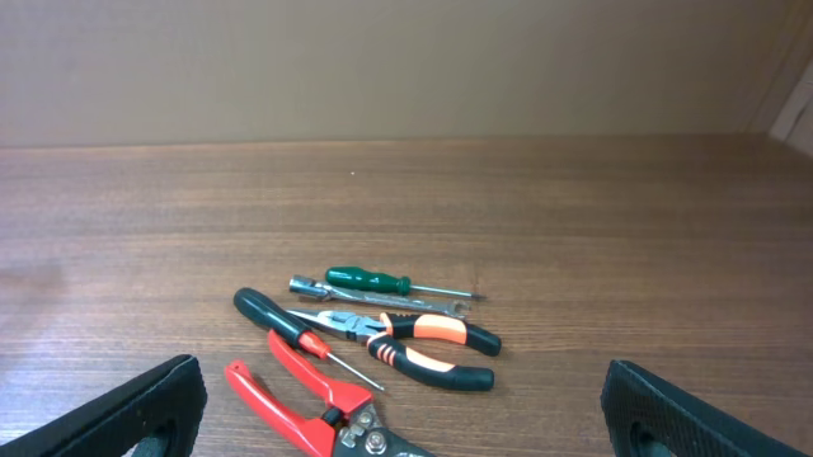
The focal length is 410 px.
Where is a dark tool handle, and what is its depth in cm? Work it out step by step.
Pixel: (450, 376)
Edge pixels: (368, 345), (490, 388)
Apparent size = sqrt((490 - 368)^2 + (388 - 345)^2) = 129 px
Physical size ≈ 8.8 cm
Distance from the camera = focal length * physical size / apparent size = 410 * 8.8 / 129 = 28.0 cm
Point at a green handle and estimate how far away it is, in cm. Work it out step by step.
Pixel: (346, 277)
Edge pixels: (325, 273), (409, 287)
Apparent size = sqrt((409 - 325)^2 + (287 - 273)^2) = 85 px
Physical size ≈ 7.1 cm
Distance from the camera = focal length * physical size / apparent size = 410 * 7.1 / 85 = 34.2 cm
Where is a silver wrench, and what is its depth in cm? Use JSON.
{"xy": [302, 286], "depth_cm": 34.3}
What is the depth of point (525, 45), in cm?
54.1
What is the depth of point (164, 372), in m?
0.082
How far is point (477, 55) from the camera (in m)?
0.549
